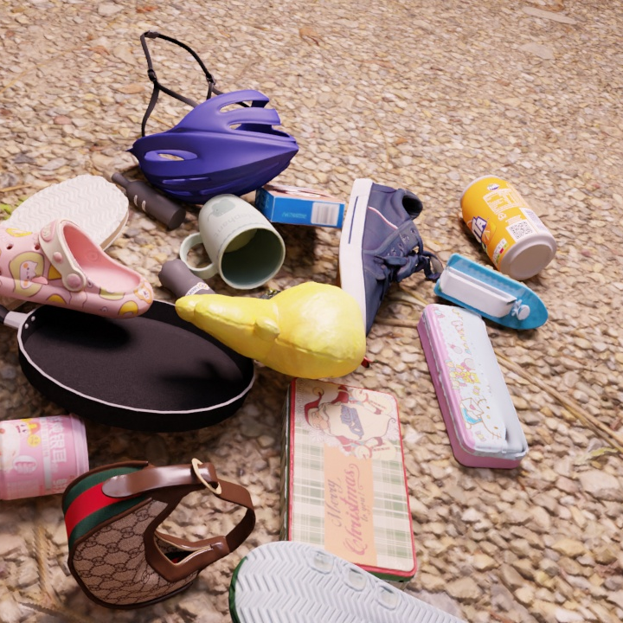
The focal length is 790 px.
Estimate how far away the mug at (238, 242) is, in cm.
93.4
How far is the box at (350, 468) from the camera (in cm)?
73.2
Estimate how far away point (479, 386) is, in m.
0.847
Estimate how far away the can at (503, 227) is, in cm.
105.7
